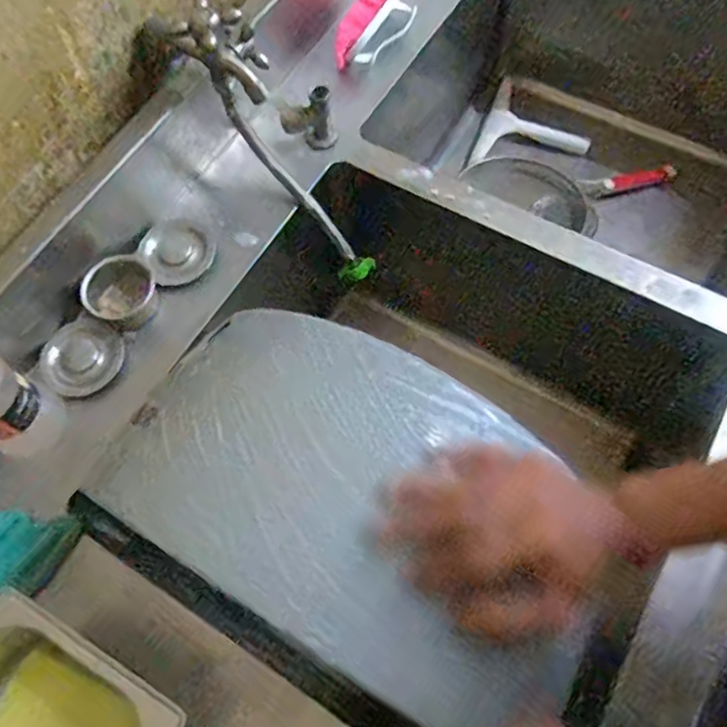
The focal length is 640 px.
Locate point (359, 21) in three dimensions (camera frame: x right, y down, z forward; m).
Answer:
(-0.005, -0.433, 0.792)

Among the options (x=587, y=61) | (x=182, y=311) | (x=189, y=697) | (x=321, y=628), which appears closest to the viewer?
(x=321, y=628)

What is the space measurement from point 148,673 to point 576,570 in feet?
1.190

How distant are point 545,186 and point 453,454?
0.783 meters

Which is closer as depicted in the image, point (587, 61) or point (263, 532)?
point (263, 532)

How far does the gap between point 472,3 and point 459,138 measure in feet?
0.697

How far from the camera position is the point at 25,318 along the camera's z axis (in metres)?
0.633

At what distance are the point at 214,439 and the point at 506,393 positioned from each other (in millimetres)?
597

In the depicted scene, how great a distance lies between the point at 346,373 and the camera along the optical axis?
0.477 m

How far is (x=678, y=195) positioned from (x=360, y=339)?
80.0 cm

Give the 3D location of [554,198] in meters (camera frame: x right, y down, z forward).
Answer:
(0.326, -0.283, 1.095)

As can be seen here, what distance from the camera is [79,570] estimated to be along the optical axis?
1.892ft

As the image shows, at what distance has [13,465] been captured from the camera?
609 millimetres

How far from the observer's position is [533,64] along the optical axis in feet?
3.595

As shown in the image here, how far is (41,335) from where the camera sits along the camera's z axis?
25.21 inches

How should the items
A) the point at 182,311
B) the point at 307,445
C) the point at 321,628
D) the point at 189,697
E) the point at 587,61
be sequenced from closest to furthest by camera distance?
the point at 321,628 → the point at 307,445 → the point at 189,697 → the point at 182,311 → the point at 587,61

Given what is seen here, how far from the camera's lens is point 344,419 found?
1.502 feet

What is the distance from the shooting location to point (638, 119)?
1.104 meters

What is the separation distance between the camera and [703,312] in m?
0.662

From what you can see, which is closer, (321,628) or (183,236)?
(321,628)

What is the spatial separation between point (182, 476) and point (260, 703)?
0.223m

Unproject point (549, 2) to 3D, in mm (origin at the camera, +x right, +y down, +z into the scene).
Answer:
(298, -579, 1013)

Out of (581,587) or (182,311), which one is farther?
(182,311)
